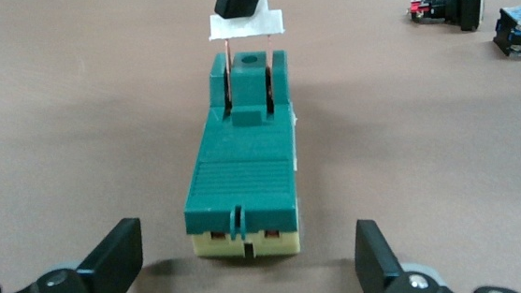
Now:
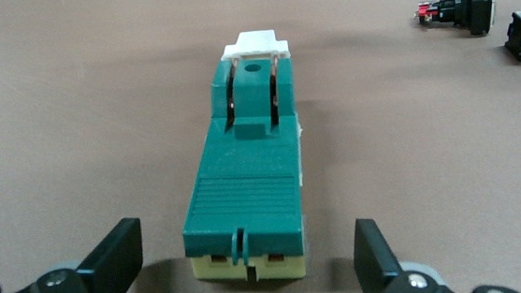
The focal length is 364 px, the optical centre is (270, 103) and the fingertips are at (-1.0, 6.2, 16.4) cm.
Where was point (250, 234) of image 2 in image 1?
[247, 211]
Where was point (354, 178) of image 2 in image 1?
[347, 164]
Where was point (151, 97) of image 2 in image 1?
[150, 90]
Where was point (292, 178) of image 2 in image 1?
[287, 161]
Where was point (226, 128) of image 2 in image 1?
[224, 116]
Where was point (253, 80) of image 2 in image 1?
[250, 70]
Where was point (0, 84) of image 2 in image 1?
[2, 78]
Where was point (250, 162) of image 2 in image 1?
[247, 147]
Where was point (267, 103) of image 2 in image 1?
[262, 93]
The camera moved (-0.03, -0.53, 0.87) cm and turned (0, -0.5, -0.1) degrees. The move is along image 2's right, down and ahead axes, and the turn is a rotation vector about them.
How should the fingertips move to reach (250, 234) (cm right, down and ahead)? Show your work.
In image 1: (247, 211)
Lens distortion: small
Corrected for the turn = (247, 211) rotated by (0, 0.5, 0.1) degrees = (250, 211)
Shift in y = 211 − 234 = -23 px
Pixels from centre = 211 − 103 = 108 px
Depth = (focal length × move down − pixels from centre × move ahead) / shift = (364 × (-0.53) − 108 × 0.87) / (-23) = (-192.92 − 93.96) / (-23) = -286.88 / (-23) = 12.5 cm
Right of the camera = (x − centre x) × depth / focal length = (250 − 270) × 12.5 / 364 = -0.7 cm
Down from the camera = (y − centre y) × depth / focal length = (234 − 103) × 12.5 / 364 = 4.5 cm
From the fingertips = (right, down, depth) − fingertips = (-0.7, 4.5, 12.5) − (-1.0, 6.2, 16.4) = (0.3, -1.7, -3.9) cm
Would the fingertips close on that exact spot? no
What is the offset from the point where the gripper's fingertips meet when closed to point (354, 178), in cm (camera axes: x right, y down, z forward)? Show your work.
In image 1: (347, 164)
Lens distortion: small
Corrected for the turn = (347, 164) rotated by (0, 0.5, 0.1) degrees = (350, 164)
Shift in y = 164 − 178 = -14 px
Pixels from centre = 164 − 103 = 61 px
Depth = (focal length × move down − pixels from centre × move ahead) / shift = (364 × (-0.53) − 61 × 0.87) / (-14) = (-192.92 − 53.07) / (-14) = -245.99 / (-14) = 17.6 cm
Right of the camera = (x − centre x) × depth / focal length = (354 − 270) × 17.6 / 364 = 4.1 cm
Down from the camera = (y − centre y) × depth / focal length = (178 − 103) × 17.6 / 364 = 3.6 cm
From the fingertips = (right, down, depth) − fingertips = (4.1, 3.6, 17.6) − (-1.0, 6.2, 16.4) = (5.1, -2.6, 1.2) cm
Would the fingertips close on that exact spot? no
